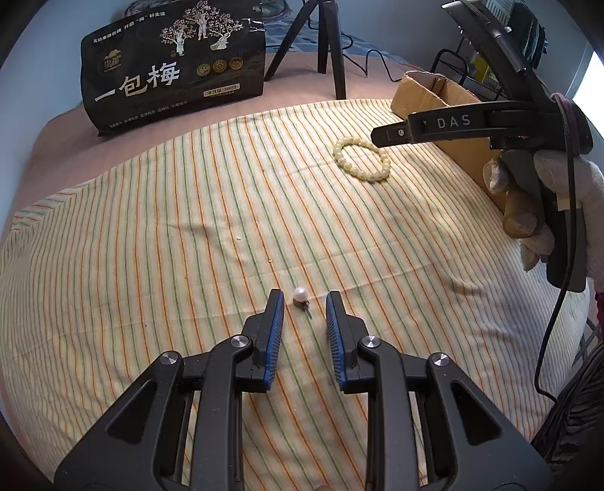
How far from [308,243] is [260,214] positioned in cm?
4.0

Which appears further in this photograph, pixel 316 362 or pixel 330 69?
pixel 330 69

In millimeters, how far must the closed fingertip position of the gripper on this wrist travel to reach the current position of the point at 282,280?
19

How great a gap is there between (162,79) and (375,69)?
16.63 inches

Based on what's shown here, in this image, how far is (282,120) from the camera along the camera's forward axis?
0.741 feet

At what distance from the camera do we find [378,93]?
316 mm

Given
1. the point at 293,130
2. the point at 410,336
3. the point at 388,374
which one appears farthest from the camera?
the point at 293,130

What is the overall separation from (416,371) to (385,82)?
1.519 ft

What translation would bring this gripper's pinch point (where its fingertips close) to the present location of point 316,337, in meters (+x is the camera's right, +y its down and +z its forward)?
(0.009, 0.022, -0.005)

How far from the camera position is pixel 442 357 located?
6.2 cm

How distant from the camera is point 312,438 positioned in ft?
0.314

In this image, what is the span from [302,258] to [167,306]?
0.304ft

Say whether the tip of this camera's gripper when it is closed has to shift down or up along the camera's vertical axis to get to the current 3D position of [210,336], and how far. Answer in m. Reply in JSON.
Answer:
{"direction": "down", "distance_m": 0.022}

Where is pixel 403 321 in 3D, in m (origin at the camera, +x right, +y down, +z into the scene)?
(0.066, 0.054, 0.135)

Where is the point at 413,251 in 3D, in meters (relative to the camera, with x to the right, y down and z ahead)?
(0.084, 0.010, 0.162)

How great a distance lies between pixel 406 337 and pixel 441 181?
0.166 metres

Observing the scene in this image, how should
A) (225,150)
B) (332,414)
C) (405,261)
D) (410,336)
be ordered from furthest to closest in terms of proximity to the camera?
1. (225,150)
2. (405,261)
3. (410,336)
4. (332,414)

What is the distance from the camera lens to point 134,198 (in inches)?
6.18

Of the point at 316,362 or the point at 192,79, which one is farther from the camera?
the point at 192,79

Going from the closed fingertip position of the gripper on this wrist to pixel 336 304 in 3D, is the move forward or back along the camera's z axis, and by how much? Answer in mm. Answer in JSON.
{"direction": "back", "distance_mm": 26}

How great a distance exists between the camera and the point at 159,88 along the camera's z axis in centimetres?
18.7

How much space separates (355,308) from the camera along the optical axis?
0.137m

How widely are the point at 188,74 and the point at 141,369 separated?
0.286 metres

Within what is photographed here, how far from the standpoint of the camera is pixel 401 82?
23.2 cm

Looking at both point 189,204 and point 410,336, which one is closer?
point 410,336

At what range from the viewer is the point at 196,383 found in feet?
0.197

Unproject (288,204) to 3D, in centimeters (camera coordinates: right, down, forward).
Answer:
(-1.0, -2.5, 17.0)
